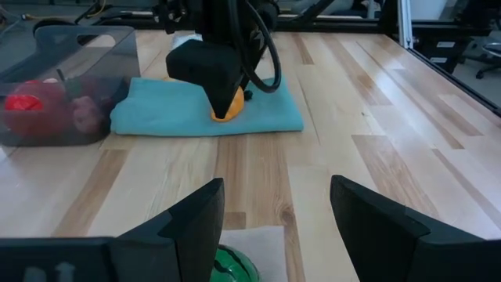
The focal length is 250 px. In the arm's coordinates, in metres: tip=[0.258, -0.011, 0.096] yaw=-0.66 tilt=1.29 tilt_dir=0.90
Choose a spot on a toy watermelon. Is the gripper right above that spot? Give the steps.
Toy watermelon: pixel (233, 269)
Where the gripper would land: below the picture
Offset right in the picture ≈ -0.018 m
Offset up in the picture ≈ -0.015 m (as if seen from straight overhead; perspective puts the point's pixel above the landing spot)
Picture right, in the arm's axes = (cos(yaw), sin(yaw)) = (cos(-0.66), sin(-0.66)) = (0.790, -0.613)
Picture up, in the arm's axes = (-sin(yaw), cos(yaw)) = (0.613, 0.790)
Move = offset right × picture right + offset up × picture up = -0.018 × (0.790, -0.613) + (-0.015) × (0.613, 0.790) = (-0.023, -0.001) m
New position = tip + move = (0.258, -0.011) + (-0.023, -0.001) = (0.235, -0.012) m
Distance to move = √((-0.023)² + (-0.001)²) = 0.023 m
Lined up (within 0.02 m)? 0.023 ≥ 0.02, so no
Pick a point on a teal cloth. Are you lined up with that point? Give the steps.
Teal cloth: pixel (164, 110)
Where the gripper would land: below the picture
Offset right in the picture ≈ -0.122 m
Offset up in the picture ≈ 0.216 m
Picture right, in the arm's axes = (cos(yaw), sin(yaw)) = (cos(-0.66), sin(-0.66)) = (0.790, -0.613)
Picture up, in the arm's axes = (-sin(yaw), cos(yaw)) = (0.613, 0.790)
Move = offset right × picture right + offset up × picture up = -0.122 × (0.790, -0.613) + 0.216 × (0.613, 0.790) = (0.036, 0.245) m
New position = tip + move = (0.258, -0.011) + (0.036, 0.245) = (0.294, 0.234) m
Distance to move = √(0.036² + 0.245²) = 0.248 m
Lined up (within 0.02 m)? 0.248 ≥ 0.02, so no
